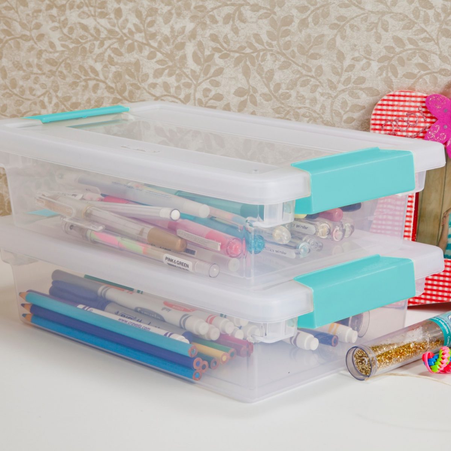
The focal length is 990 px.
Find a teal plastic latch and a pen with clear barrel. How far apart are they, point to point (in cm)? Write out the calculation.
Teal plastic latch: pixel (355, 177), depth ≈ 68.5 cm
Pen with clear barrel: pixel (144, 250), depth ≈ 73.0 cm
Gap in the image plane ≈ 15.9 cm
Depth gap = 73.0 - 68.5 = 4.5 cm
Total distance = √(gap in the image plane² + depth gap²) = √(15.9² + 4.5²) = 16.5 cm
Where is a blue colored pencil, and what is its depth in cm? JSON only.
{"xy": [115, 348], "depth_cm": 74.5}
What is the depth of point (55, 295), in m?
0.793
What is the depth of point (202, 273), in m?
0.700
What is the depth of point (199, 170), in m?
0.673
